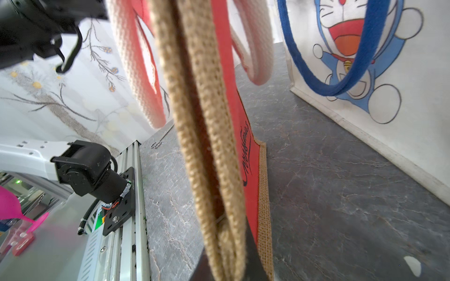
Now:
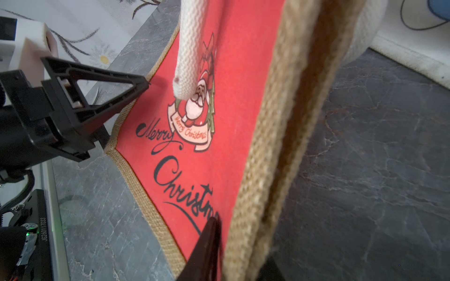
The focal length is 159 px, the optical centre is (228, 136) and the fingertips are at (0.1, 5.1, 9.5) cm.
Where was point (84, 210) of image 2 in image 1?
[157, 177]
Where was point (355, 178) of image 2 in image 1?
[293, 158]
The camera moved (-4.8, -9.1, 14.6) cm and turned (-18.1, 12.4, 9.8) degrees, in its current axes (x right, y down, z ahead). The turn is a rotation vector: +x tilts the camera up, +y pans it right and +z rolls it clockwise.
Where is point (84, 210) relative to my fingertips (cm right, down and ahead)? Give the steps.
In image 1: (157, 177)
Lens distortion: small
Corrected for the turn = (157, 177) rotated by (18.1, -12.4, -9.8) degrees = (120, 143)
Disparity in y = 143 - 210 = -67 px
Pixels from centre = 143 - 136 = 7 px
Depth = (focal length * move down - pixels from centre * move ahead) / disparity = (159 * (-9.1) - 7 * 14.6) / (-67) = (-1446.9 - 102.2) / (-67) = -1549.1 / (-67) = 23.1 cm
Right of the camera: about -21.0 cm
Down from the camera: about 10.1 cm
Offset = (right, down, depth) - fingertips = (-21.0, 10.1, 23.1) - (0.1, 5.1, 9.5) = (-21.1, 5.0, 13.6) cm
Between the fingers? no
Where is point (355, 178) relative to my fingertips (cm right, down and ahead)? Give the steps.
In image 1: (293, 158)
Lens distortion: small
Corrected for the turn = (293, 158) rotated by (18.1, -12.4, -9.8) degrees = (255, 99)
Disparity in x = 255 - 355 = -100 px
Pixels from centre = 255 - 228 = 27 px
Depth = (focal length * move right - pixels from centre * move ahead) / disparity = (159 * (-4.8) - 27 * 14.6) / (-100) = (-763.2 - 394.2) / (-100) = -1157.4 / (-100) = 11.6 cm
Right of the camera: about 9.3 cm
Down from the camera: about 2.9 cm
Offset = (right, down, depth) - fingertips = (9.3, 2.9, 11.6) - (0.1, 5.1, 9.5) = (9.2, -2.2, 2.1) cm
Between the fingers? no
